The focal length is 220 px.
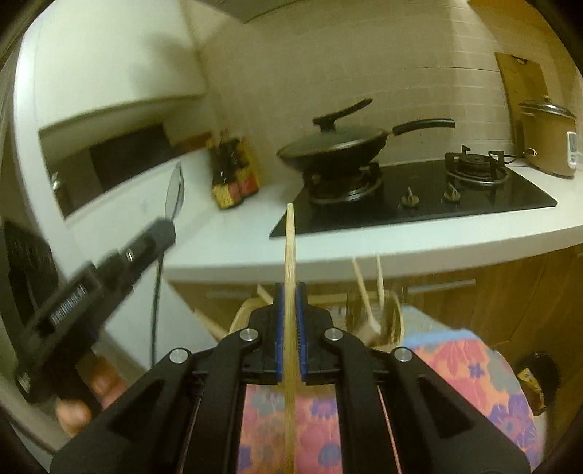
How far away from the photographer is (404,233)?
1.196ft

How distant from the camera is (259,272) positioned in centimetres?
44.0

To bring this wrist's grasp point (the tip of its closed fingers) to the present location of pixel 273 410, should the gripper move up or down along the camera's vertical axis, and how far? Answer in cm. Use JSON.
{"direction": "down", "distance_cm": 22.6}

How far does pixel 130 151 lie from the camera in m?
0.788

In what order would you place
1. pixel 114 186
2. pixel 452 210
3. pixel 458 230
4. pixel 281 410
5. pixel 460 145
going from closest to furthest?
pixel 281 410, pixel 458 230, pixel 452 210, pixel 460 145, pixel 114 186

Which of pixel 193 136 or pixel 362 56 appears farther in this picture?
pixel 193 136

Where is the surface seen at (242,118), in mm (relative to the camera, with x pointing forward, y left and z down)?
(861, 207, -518)

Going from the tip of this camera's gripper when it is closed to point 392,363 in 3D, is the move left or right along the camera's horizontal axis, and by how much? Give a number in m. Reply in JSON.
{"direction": "right", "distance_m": 0.034}

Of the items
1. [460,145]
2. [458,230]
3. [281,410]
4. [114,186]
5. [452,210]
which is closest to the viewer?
[281,410]

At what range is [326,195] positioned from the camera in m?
0.604

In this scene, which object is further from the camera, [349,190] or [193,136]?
[193,136]

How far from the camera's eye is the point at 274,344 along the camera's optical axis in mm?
74

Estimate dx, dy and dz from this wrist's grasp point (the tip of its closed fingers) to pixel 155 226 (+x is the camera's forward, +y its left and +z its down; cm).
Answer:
(0.7, 9.6, -4.4)

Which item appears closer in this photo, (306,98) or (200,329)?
(200,329)

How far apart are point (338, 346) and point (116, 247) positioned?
607 mm

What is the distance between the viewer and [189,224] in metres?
0.710

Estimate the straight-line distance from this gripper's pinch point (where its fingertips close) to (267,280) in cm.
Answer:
32.3

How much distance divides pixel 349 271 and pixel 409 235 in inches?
4.94

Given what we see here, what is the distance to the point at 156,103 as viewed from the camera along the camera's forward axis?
0.612 meters

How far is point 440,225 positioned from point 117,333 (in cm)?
77.2

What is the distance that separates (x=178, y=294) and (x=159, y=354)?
206 mm

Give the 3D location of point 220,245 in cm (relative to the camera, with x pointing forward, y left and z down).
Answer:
(56.3, 18.0, 2.0)

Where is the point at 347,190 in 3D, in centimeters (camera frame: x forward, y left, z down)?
(57.4, -15.3, -12.5)

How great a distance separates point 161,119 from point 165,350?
3.361 feet

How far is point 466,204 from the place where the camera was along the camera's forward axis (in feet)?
1.170

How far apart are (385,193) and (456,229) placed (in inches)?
9.09

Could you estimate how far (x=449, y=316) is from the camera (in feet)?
1.251
